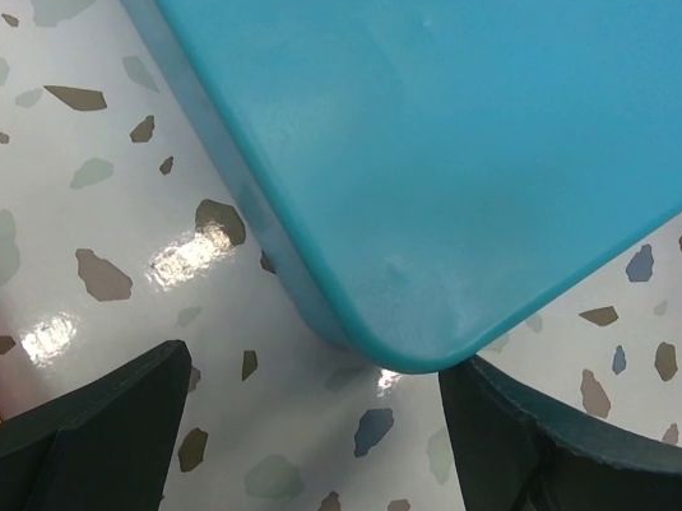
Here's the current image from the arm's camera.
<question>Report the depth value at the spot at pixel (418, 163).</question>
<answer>117mm</answer>
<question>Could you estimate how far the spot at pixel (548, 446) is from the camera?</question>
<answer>75mm</answer>
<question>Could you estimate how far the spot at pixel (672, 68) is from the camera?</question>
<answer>137mm</answer>
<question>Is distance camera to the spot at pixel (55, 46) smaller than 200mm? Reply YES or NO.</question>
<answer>YES</answer>
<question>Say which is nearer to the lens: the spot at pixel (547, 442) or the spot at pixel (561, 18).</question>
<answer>the spot at pixel (547, 442)</answer>
